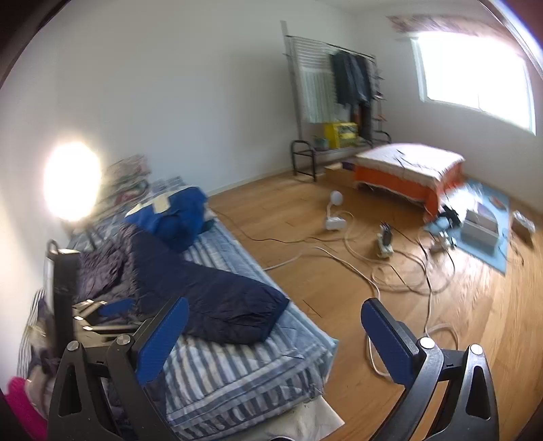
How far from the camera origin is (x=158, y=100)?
123.7cm

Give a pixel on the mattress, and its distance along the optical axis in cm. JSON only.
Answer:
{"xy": [238, 366], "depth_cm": 29.3}

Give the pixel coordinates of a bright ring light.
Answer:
(73, 180)

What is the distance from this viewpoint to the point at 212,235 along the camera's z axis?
2.137 ft

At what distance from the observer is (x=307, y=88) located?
1554mm

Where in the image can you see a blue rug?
(493, 260)

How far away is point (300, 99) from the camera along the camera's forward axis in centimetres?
161.4

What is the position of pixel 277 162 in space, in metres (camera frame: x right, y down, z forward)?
(0.046, -0.744, 2.094)

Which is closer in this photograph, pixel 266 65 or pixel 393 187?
pixel 393 187

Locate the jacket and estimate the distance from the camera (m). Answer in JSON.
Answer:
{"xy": [203, 287], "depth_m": 0.444}

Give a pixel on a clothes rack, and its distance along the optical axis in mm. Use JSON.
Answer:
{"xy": [339, 88], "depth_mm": 1667}

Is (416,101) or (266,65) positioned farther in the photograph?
(416,101)

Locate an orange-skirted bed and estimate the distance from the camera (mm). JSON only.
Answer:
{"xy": [406, 169], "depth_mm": 1092}

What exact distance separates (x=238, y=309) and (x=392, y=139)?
3.091 meters

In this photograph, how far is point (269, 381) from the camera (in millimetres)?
267

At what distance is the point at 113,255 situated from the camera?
0.592m

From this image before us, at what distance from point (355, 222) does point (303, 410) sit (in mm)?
1024

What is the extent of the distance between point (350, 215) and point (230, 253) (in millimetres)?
915

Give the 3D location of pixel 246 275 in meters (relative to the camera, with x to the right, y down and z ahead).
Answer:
(-0.064, 0.102, 0.505)

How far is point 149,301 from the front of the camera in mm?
412

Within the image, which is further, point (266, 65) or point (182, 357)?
point (266, 65)

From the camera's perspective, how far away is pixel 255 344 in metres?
0.331

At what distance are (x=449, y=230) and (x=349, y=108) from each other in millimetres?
1665
